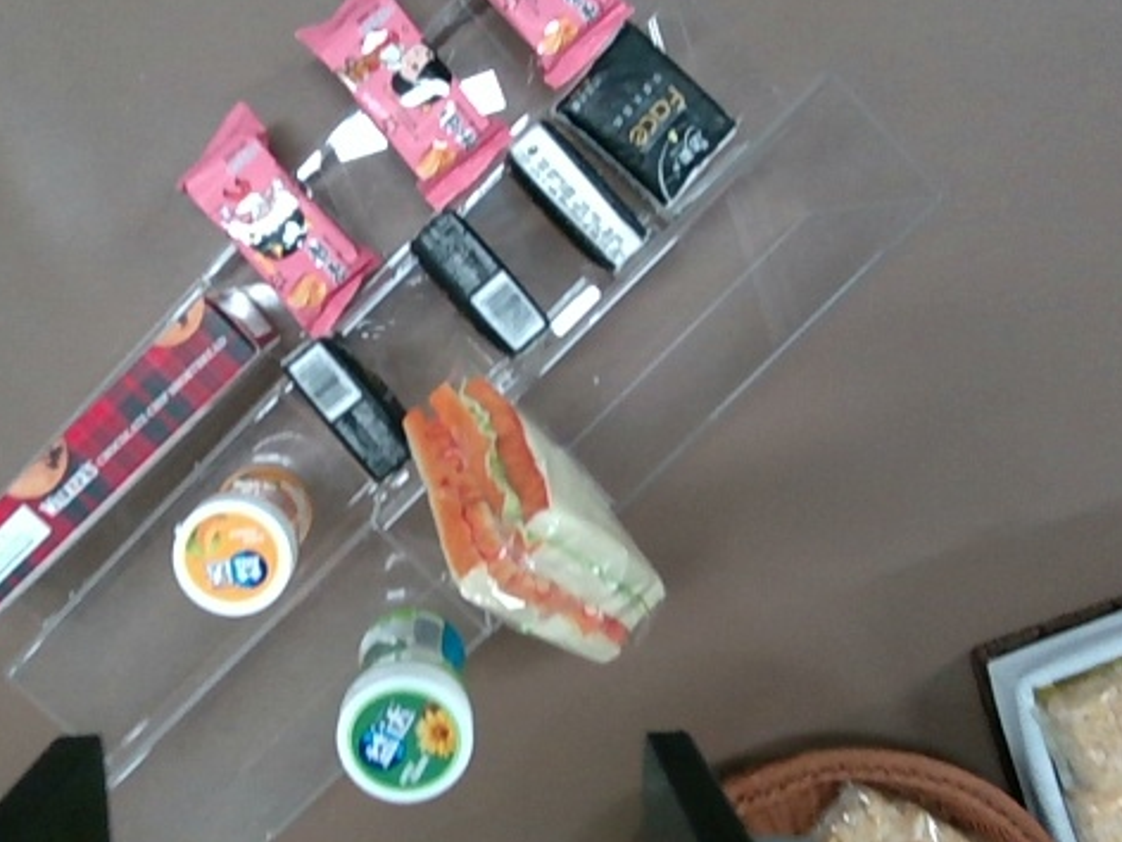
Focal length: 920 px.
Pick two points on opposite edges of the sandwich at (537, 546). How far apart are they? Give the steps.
True span ≈ 14.6 cm
Edges: (407, 415), (628, 637)
Span in pixels = √((628 − 407)² + (637 − 415)²) = 313 px
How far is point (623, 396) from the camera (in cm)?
57.3
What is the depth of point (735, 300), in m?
0.562
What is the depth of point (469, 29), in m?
0.538
